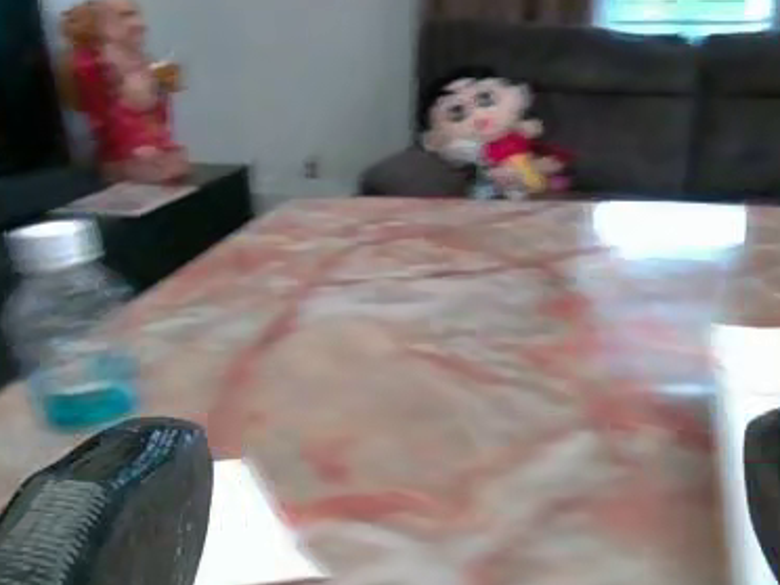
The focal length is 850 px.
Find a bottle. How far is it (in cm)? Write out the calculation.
Location: (61, 317)
Edge pixels: (63, 220), (74, 429)
Span in the image = sqrt((74 - 63)**2 + (429 - 220)**2) = 209 px
Physical span ~ 9.5 cm
Distance = focal length * physical span / span in the image = 850 * 9.5 / 209 = 38.6 cm
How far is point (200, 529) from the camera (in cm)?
10.0
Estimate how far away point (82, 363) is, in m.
0.38
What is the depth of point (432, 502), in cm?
41.2
